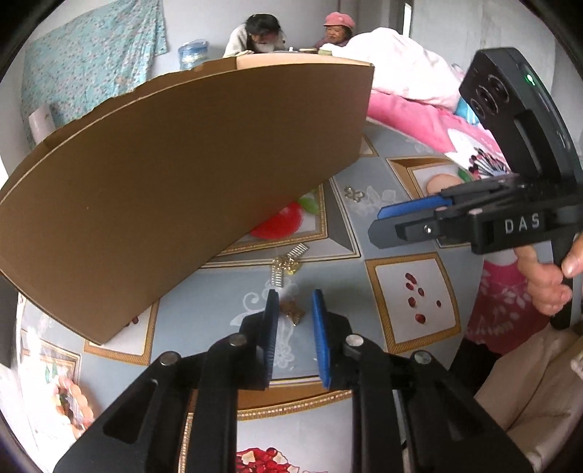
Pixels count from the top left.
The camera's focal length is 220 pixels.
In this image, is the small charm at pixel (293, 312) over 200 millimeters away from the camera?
No.
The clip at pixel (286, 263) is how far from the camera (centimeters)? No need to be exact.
Depth: 14 centimeters.
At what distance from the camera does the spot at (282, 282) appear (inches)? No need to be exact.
5 inches or so.
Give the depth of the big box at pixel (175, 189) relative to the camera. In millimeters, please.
93 millimeters.
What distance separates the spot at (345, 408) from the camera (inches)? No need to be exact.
Approximately 4 inches.
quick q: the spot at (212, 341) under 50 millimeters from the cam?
No.
